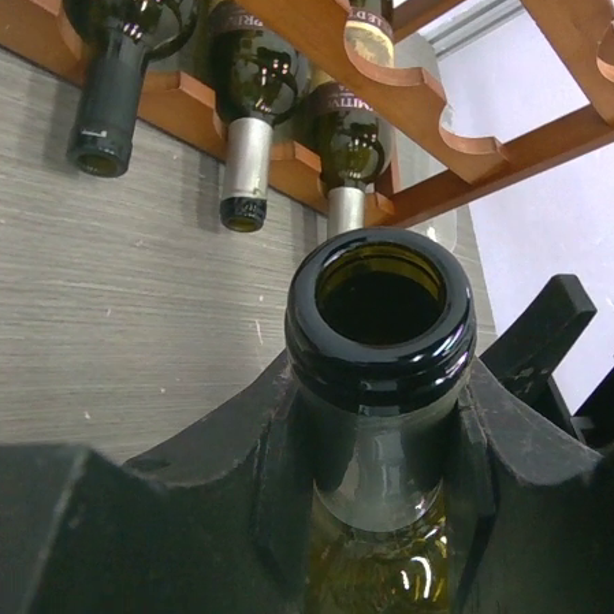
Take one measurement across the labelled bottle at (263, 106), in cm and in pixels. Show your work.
Physical span ≈ 5.6 cm
Endpoints: (216, 109), (298, 104)
Span in the image = sqrt((298 - 216)^2 + (109 - 104)^2) = 82 px
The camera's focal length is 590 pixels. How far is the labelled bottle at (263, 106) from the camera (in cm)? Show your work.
Depth = focal length * physical span / span in the image = 590 * 5.6 / 82 = 40.3 cm
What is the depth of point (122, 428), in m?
0.302
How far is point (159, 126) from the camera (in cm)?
37.2
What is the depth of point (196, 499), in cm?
5.8
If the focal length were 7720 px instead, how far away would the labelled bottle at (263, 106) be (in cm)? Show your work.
Depth = focal length * physical span / span in the image = 7720 * 5.6 / 82 = 527.2 cm
